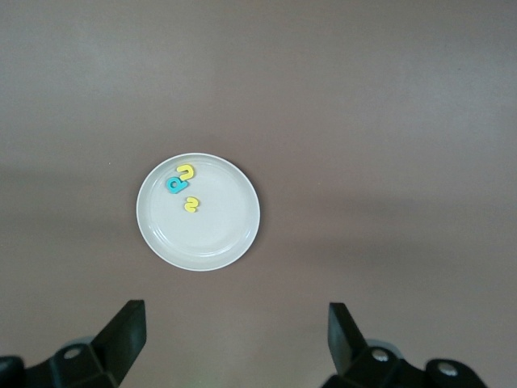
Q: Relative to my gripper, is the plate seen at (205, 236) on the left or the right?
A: Left
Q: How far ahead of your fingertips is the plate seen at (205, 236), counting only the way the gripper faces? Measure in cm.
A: Around 37 centimetres
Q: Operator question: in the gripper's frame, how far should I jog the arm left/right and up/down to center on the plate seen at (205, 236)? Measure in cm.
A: Left 8 centimetres / down 5 centimetres
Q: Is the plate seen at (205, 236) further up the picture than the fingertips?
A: Yes
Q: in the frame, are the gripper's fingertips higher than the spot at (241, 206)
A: No
